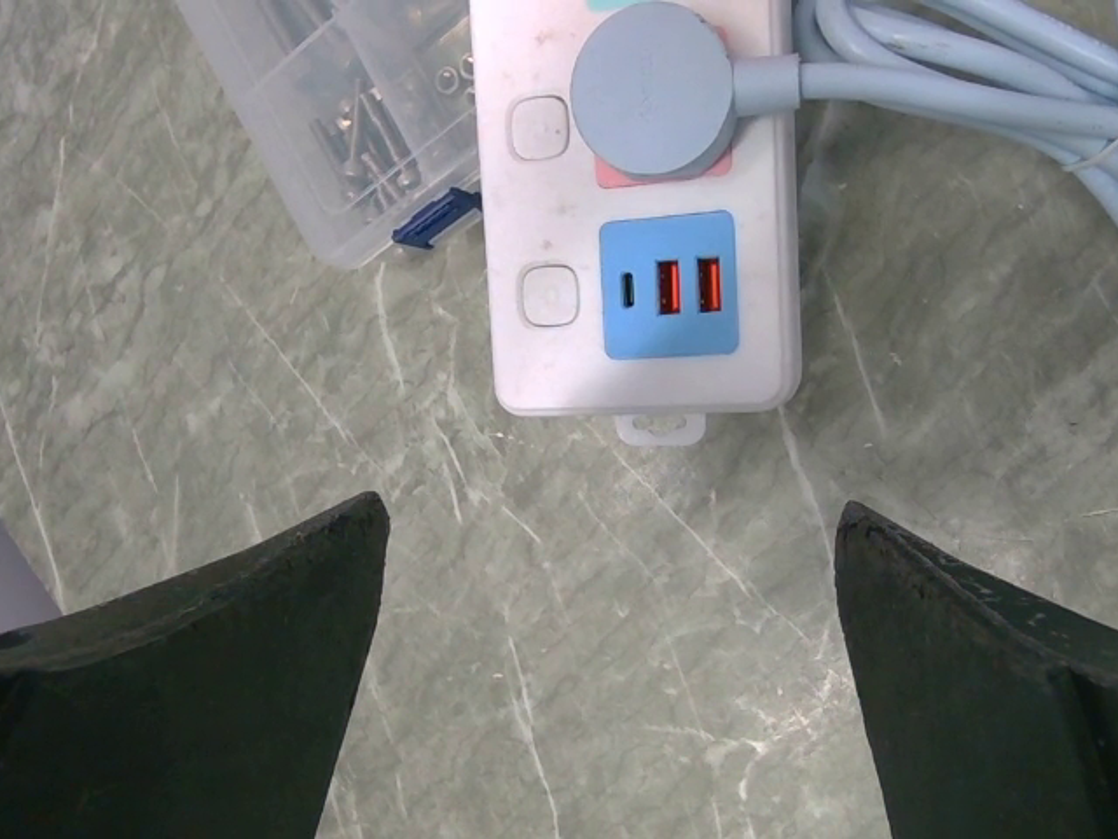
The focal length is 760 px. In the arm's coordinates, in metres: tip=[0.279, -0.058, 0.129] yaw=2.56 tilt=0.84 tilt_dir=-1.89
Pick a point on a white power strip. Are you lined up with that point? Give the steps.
White power strip: at (645, 324)
Where the gripper would land if lowered vertically: (721, 449)
Offset right in the image ≈ -0.005 m
Offset up in the image ≈ 0.039 m
Image right, in the arm's axes = (cos(yaw), sin(yaw)) = (cos(2.56), sin(2.56)) = (-0.836, 0.549)
Image up, in the arm's axes = (-sin(yaw), cos(yaw)) = (-0.549, -0.836)
Move = offset right × image right + offset up × image up = -0.005 × (-0.836, 0.549) + 0.039 × (-0.549, -0.836) = (-0.017, -0.035) m
Goal = tip + move = (0.279, -0.058) + (-0.017, -0.035) = (0.262, -0.093) m
Length of the move = √((-0.017)² + (-0.035)²) = 0.039 m
Lined up (within 0.02 m)? 0.039 ≥ 0.02, so no
